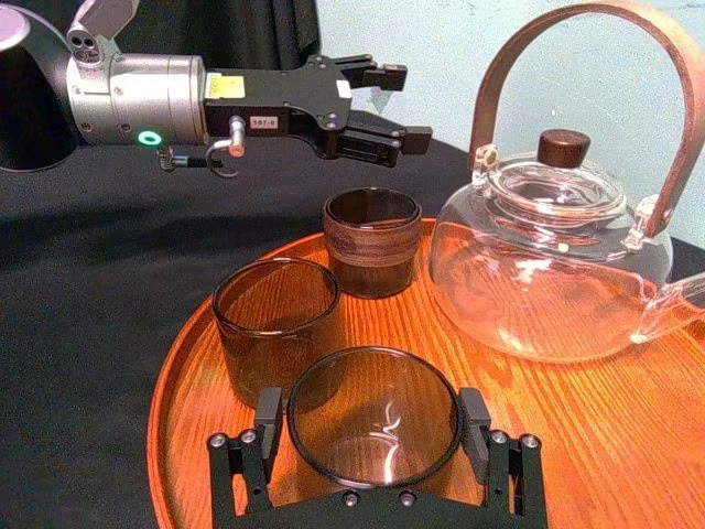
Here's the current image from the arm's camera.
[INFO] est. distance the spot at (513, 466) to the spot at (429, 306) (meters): 0.168
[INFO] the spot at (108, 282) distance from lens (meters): 0.356
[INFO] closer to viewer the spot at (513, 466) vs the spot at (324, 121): spot at (513, 466)
